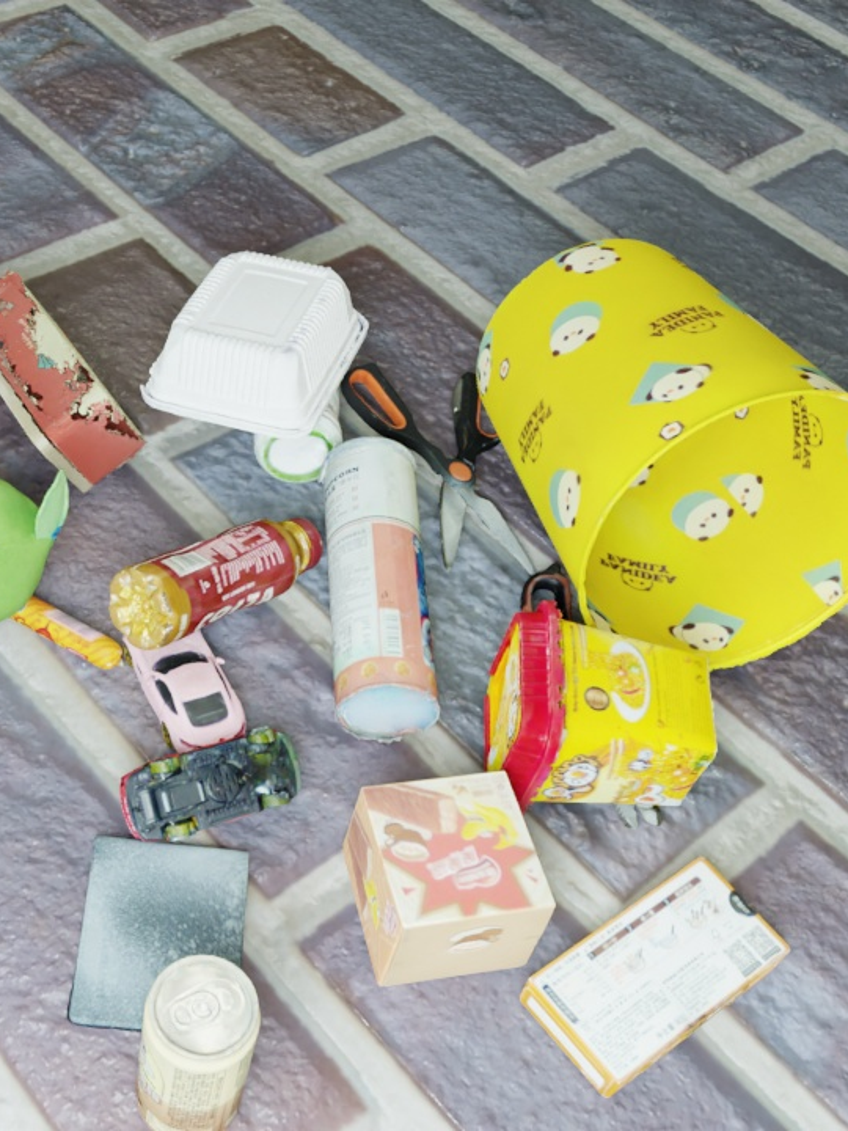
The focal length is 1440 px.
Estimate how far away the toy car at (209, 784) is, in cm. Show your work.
Edge pixels: (123, 815), (296, 757)
Physical span across the view ~ 11.3 cm
Apparent span = sqrt((296 - 123)**2 + (815 - 757)**2) = 182 px
Distance = focal length * physical span / apparent span = 1440 * 11.3 / 182 = 89.4 cm
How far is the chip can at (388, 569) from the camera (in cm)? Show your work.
Edge pixels: (361, 436), (390, 740)
Physical span across the view ~ 21.2 cm
Apparent span = sqrt((390 - 361)**2 + (740 - 436)**2) = 305 px
Distance = focal length * physical span / apparent span = 1440 * 21.2 / 305 = 100.1 cm
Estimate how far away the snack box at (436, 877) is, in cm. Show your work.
Edge pixels: (352, 889), (540, 864)
Physical span across the view ~ 11.3 cm
Apparent span = sqrt((540 - 352)**2 + (889 - 864)**2) = 190 px
Distance = focal length * physical span / apparent span = 1440 * 11.3 / 190 = 85.6 cm
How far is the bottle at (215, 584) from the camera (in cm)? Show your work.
Edge pixels: (110, 620), (323, 540)
Physical span across the view ~ 15.5 cm
Apparent span = sqrt((323 - 110)**2 + (620 - 540)**2) = 228 px
Distance = focal length * physical span / apparent span = 1440 * 15.5 / 228 = 97.9 cm
